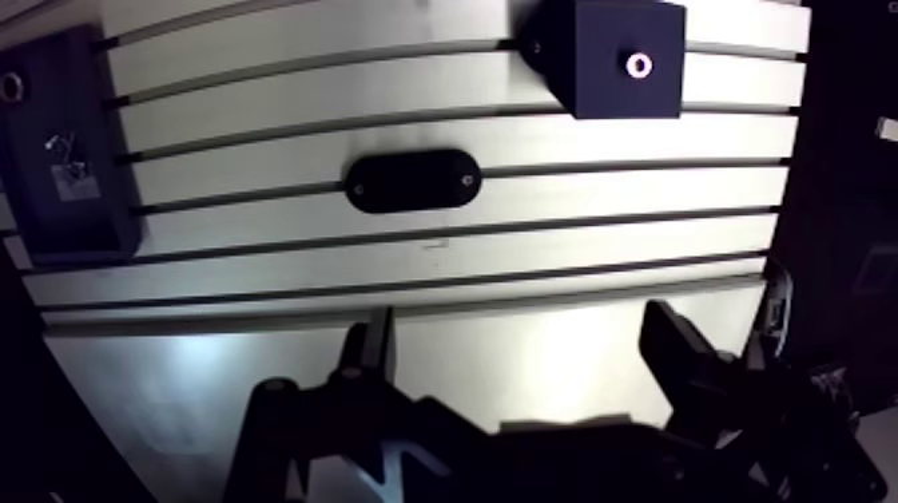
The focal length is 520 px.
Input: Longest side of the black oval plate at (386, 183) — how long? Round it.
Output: Around 0.11 meters, longest side.
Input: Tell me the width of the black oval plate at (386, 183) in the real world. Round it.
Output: Maybe 0.04 meters.
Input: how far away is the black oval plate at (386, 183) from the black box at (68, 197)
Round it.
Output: It comes to 0.30 meters.
